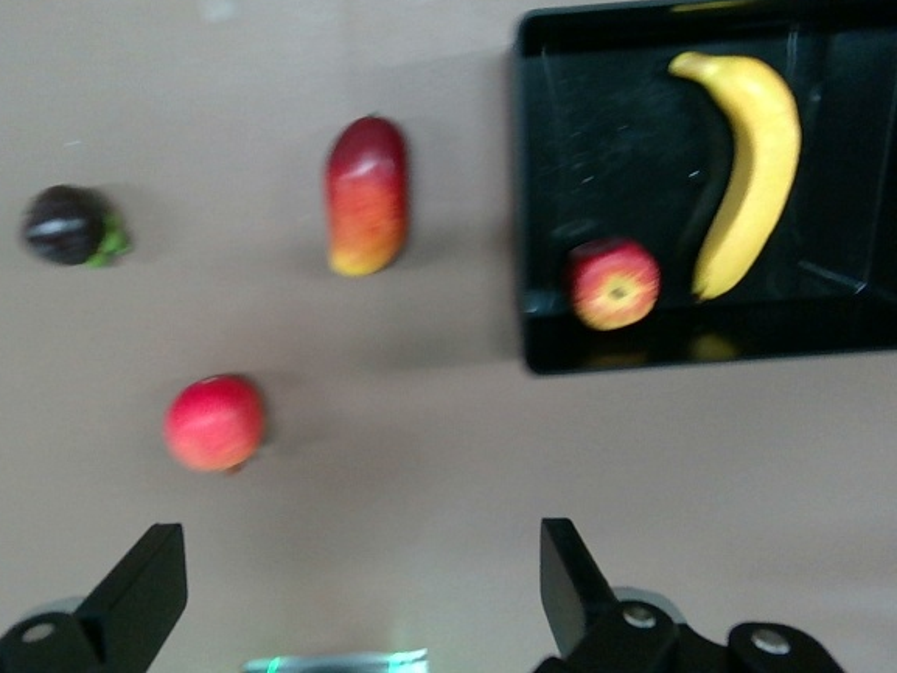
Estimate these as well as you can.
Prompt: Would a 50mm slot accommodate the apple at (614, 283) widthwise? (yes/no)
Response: no

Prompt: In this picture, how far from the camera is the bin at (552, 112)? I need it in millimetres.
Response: Around 469mm.

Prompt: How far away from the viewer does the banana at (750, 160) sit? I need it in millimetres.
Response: Roughly 455mm.

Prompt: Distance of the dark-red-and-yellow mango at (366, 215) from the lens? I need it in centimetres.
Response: About 44.0cm from the camera.

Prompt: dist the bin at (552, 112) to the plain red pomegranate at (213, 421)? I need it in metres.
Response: Roughly 0.366m in a straight line.

